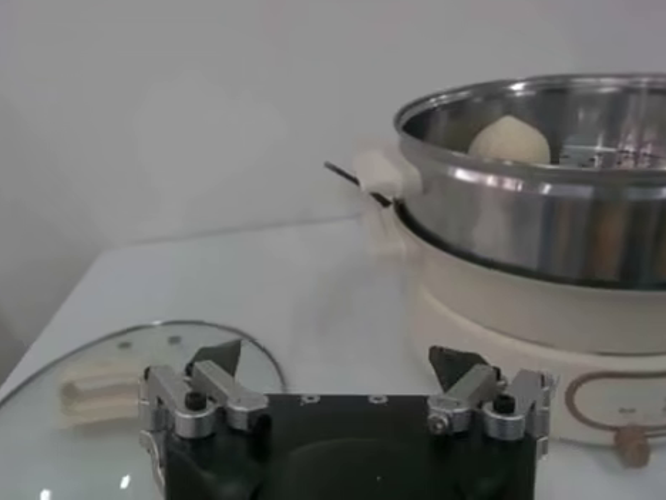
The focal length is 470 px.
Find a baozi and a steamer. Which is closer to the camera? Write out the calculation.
Baozi: pixel (508, 140), depth: about 41.0 cm
Steamer: pixel (595, 218), depth: about 24.5 cm
Comparison: 24.5 < 41.0
Answer: steamer
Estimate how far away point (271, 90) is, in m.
0.630
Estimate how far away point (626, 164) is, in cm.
43.4
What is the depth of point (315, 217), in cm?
71.4
